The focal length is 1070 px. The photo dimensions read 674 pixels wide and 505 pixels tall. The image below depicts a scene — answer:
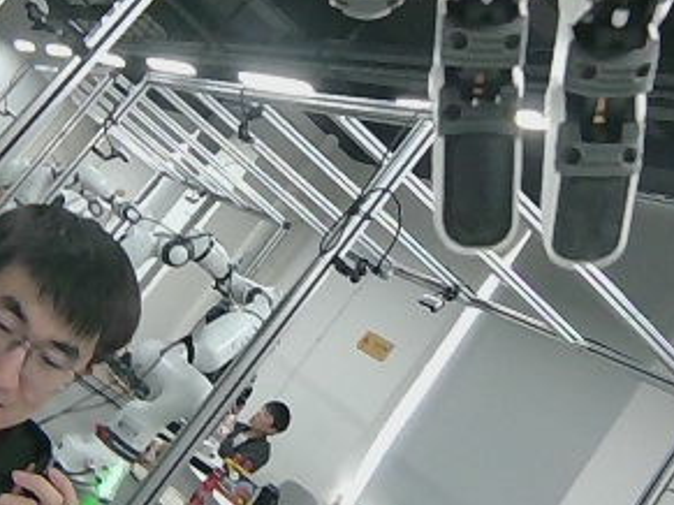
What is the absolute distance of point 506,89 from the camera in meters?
0.210

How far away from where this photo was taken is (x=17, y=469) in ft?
4.054

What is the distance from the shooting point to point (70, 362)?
1.153m

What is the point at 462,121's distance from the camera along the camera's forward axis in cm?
21.2

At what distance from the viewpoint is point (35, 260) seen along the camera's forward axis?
112.5cm
